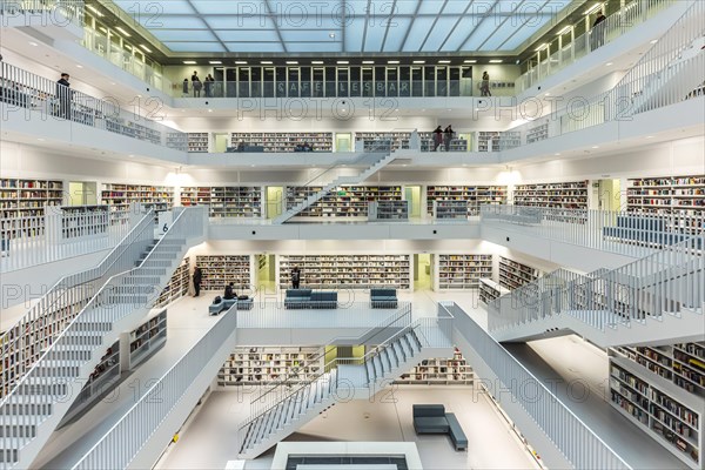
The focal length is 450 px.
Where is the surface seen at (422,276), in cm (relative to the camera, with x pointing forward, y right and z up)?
(1992, 308, -184)

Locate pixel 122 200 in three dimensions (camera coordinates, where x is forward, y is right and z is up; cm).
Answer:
(1469, -747, 113)

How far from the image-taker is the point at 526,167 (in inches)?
695

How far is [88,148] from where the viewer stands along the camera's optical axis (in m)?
10.8

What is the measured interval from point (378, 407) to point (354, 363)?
196 centimetres

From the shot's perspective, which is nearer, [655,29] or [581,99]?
[655,29]

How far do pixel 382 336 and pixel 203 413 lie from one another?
5.69m

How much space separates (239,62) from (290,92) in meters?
2.88

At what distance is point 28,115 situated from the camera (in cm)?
816

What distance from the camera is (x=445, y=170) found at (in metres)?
18.8

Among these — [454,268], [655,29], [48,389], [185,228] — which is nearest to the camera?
[48,389]

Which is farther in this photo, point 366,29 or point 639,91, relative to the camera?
point 366,29

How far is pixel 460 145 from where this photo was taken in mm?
17078

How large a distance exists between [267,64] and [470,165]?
9.43m

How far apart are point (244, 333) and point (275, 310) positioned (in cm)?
156

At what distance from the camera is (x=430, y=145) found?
16969mm

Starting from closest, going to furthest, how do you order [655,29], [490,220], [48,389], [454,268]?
[48,389] → [655,29] → [490,220] → [454,268]

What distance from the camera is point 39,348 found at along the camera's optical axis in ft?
29.3

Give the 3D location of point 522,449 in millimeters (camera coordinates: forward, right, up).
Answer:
(11391, 4280, -5405)

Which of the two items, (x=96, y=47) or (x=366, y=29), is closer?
(x=96, y=47)

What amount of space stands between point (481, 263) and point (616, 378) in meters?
8.85

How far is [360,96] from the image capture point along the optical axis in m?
18.1

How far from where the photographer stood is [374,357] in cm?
1241
